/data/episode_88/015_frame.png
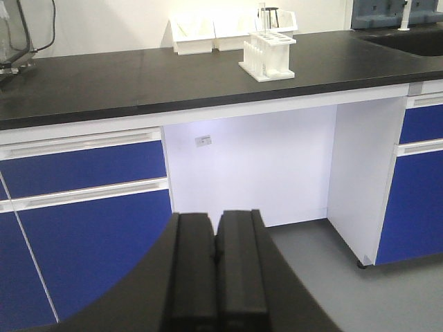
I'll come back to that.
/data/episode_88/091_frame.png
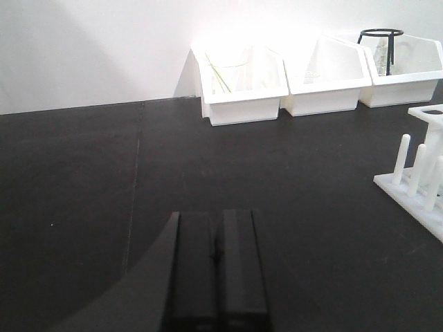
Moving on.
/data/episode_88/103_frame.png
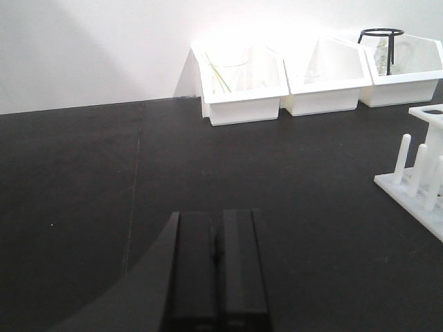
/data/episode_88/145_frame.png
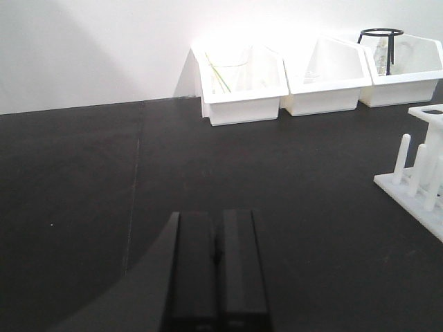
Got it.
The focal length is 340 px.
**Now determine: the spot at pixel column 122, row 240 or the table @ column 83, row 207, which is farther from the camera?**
table @ column 83, row 207

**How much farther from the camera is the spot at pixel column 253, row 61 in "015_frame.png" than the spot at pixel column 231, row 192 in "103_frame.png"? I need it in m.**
0.543

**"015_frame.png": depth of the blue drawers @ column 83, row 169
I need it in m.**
0.875

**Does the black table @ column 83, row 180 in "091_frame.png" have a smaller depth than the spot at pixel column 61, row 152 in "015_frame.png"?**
Yes.

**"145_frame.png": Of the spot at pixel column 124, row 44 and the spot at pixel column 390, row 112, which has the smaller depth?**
spot at pixel column 390, row 112

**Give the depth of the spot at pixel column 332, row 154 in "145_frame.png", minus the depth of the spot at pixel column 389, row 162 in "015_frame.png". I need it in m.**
-0.510

